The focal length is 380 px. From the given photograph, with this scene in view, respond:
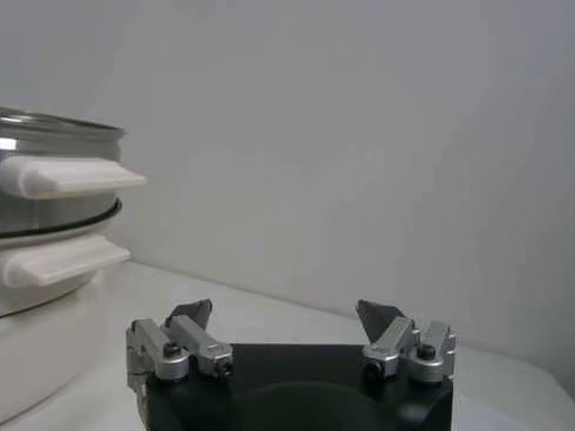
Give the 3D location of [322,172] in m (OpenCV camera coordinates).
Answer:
(0.048, -0.060, 0.543)

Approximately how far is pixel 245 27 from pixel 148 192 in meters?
0.29

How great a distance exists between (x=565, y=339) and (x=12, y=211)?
0.62 metres

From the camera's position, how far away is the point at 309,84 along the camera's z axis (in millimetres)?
530

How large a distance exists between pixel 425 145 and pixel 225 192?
0.29 meters

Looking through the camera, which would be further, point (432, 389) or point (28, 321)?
point (28, 321)

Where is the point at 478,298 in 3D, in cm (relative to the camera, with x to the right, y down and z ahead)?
(25.6, 11.1, 52.6)

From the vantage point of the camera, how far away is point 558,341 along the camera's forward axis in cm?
51.6

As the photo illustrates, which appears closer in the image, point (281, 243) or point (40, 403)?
point (40, 403)

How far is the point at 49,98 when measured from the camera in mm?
623

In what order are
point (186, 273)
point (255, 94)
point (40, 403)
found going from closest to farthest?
1. point (40, 403)
2. point (255, 94)
3. point (186, 273)

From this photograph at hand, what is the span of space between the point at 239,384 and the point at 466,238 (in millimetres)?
457

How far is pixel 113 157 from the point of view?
0.31m

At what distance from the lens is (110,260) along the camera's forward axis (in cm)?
27.7

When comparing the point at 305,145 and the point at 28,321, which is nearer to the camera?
the point at 28,321

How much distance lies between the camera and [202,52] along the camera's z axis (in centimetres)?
56.1

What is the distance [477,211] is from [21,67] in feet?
2.46

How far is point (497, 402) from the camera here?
1.388ft

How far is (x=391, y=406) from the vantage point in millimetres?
130

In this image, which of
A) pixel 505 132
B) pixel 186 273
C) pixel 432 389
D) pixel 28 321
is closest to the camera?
pixel 432 389

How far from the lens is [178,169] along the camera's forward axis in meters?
0.59

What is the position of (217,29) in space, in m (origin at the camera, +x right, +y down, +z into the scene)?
(-0.103, -0.269, 0.551)

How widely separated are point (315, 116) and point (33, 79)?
48.7 centimetres
